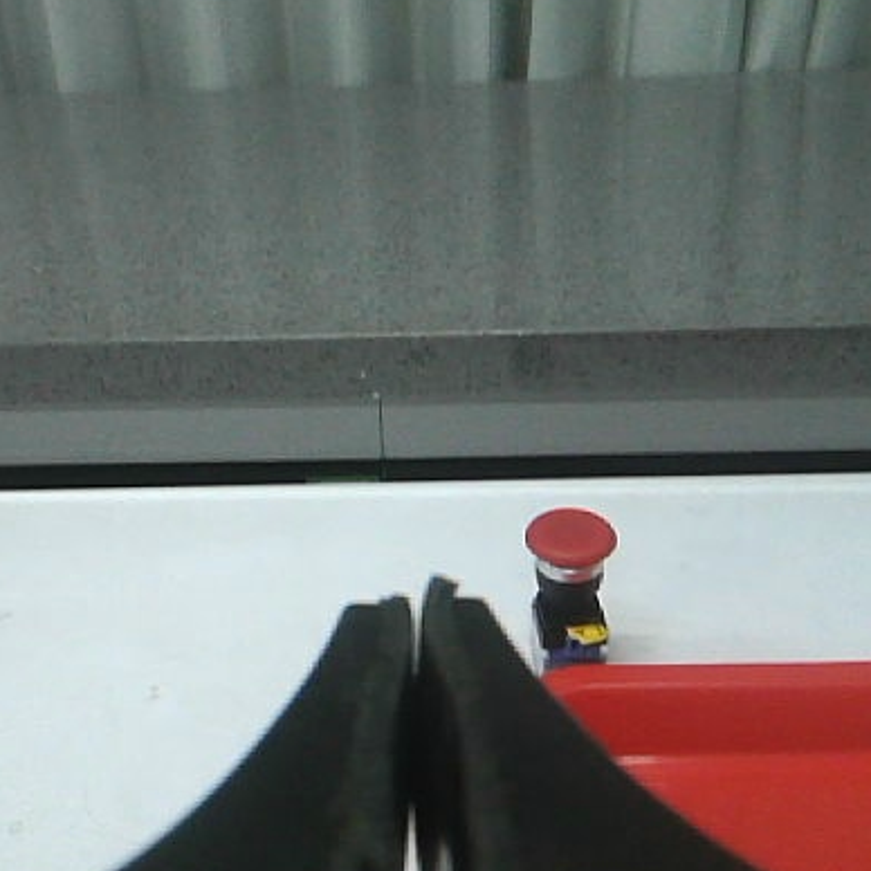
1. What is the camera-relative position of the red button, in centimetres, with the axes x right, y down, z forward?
[6.3, 4.8, 46.7]
